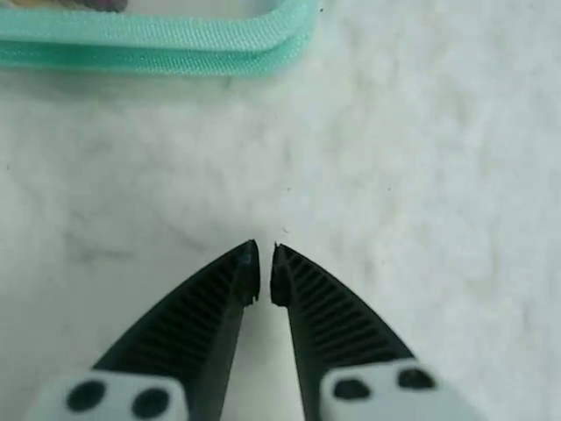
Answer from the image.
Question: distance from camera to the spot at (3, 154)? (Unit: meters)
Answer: 0.167 m.

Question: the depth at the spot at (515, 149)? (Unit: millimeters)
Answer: 174 mm.

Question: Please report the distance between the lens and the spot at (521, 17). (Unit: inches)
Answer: 7.0 in.

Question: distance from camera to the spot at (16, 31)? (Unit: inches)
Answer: 5.4 in.

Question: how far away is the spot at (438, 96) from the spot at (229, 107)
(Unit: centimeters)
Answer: 9.2 cm.

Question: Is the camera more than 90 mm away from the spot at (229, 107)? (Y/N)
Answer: Y.

